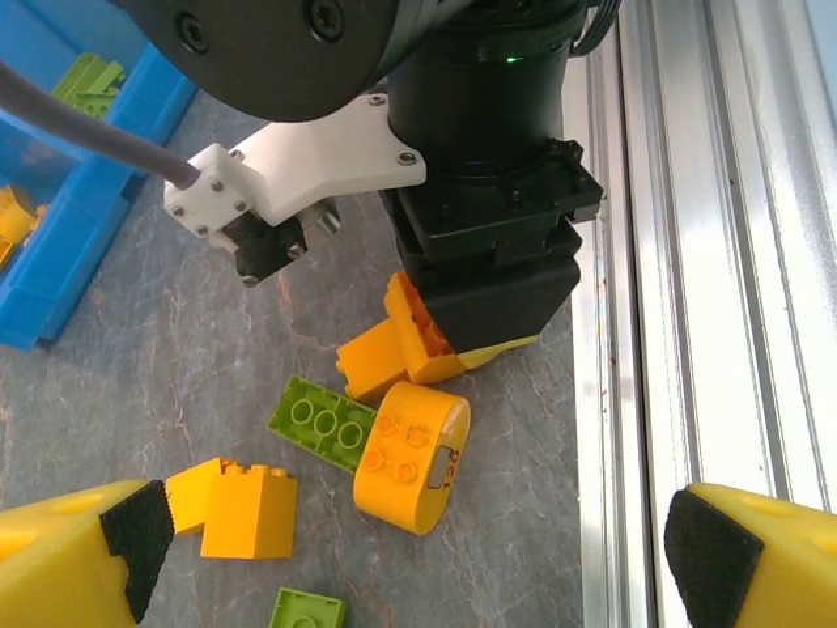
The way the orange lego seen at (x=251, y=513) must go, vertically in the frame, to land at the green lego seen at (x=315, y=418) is up.
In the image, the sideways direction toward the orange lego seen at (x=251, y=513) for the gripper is left.
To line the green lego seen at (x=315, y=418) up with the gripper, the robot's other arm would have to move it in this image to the right.
